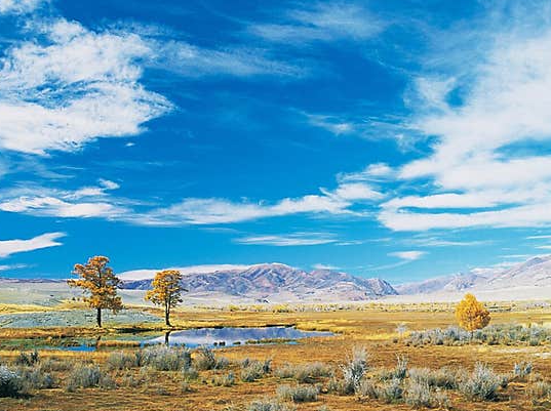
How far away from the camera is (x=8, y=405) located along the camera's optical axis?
1391cm

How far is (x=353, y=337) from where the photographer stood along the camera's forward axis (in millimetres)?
43957

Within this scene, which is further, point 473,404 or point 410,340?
point 410,340

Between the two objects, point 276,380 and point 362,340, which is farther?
point 362,340

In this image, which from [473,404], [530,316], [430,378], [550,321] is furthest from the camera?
[530,316]

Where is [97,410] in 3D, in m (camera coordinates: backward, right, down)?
(-13.70, -4.42, 5.17)

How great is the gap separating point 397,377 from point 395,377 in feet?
0.62

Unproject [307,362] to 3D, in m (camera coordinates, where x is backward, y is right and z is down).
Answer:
(-24.55, 1.55, 7.38)

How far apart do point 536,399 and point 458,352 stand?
15.0 metres

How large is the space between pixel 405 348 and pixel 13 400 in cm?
2235

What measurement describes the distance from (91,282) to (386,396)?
44126mm

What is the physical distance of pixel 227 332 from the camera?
5572cm

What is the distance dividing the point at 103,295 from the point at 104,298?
32 cm

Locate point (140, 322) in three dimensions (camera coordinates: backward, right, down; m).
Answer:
(-70.77, -17.61, 15.43)

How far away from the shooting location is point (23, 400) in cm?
1487

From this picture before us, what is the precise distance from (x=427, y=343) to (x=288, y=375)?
1736cm

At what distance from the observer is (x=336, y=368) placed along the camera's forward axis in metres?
21.2

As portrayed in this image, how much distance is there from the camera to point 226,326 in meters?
64.0

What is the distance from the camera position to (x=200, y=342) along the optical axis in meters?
42.4

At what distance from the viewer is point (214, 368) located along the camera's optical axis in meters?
22.9

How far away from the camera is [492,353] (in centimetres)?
2666

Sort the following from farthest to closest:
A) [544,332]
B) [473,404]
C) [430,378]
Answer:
[544,332], [430,378], [473,404]

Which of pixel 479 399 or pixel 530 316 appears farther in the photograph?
pixel 530 316
